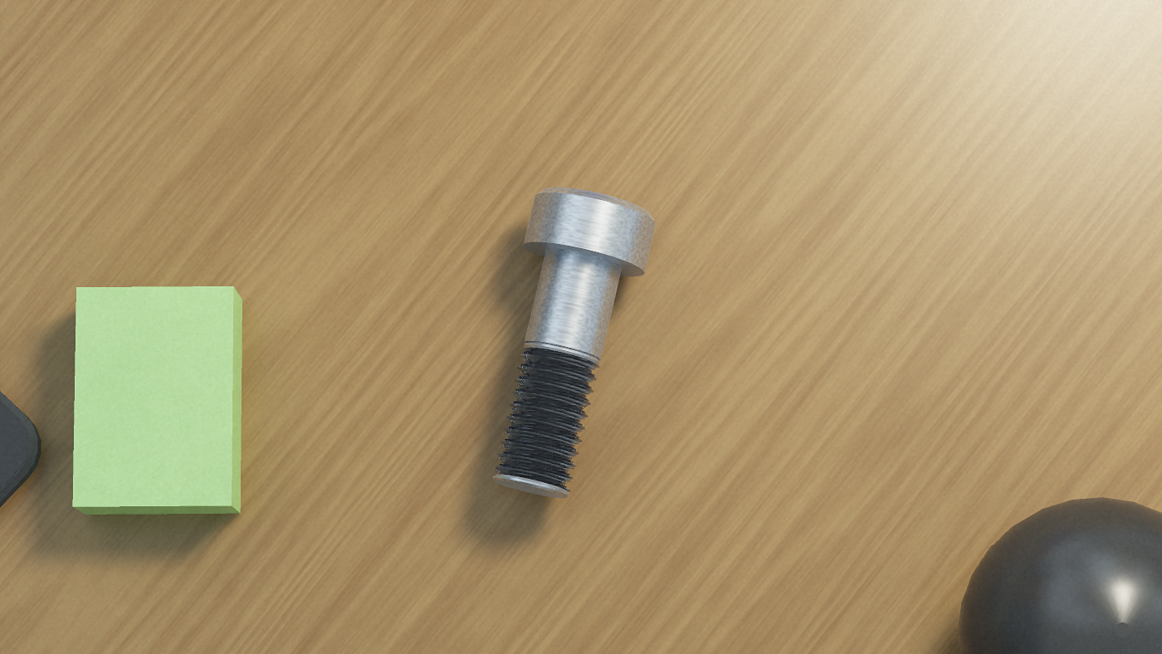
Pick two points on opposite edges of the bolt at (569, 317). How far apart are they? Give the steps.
True size ~ 7.5 cm
Edge pixels: (528, 491), (599, 193)
Size in the image = sqrt((599 - 528)**2 + (491 - 193)**2) = 306 px
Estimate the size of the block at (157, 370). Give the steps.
True size ~ 5.6 cm
Edge pixels: (156, 513), (158, 287)
Size in the image = sqrt((158 - 156)**2 + (513 - 287)**2) = 226 px
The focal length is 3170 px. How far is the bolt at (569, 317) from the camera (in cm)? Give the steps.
Distance from the camera = focal length * true size / size in the image = 3170 * 7.5 / 306 = 77.7 cm
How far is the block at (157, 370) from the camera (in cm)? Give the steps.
Distance from the camera = focal length * true size / size in the image = 3170 * 5.6 / 226 = 78.5 cm
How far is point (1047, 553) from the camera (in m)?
0.73
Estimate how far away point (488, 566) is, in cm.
79.1
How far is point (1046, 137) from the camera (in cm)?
80.8
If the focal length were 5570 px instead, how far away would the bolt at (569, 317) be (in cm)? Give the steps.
Distance from the camera = focal length * true size / size in the image = 5570 * 7.5 / 306 = 136.5 cm
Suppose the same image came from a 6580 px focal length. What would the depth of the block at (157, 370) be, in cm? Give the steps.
Distance from the camera = focal length * true size / size in the image = 6580 * 5.6 / 226 = 163.0 cm
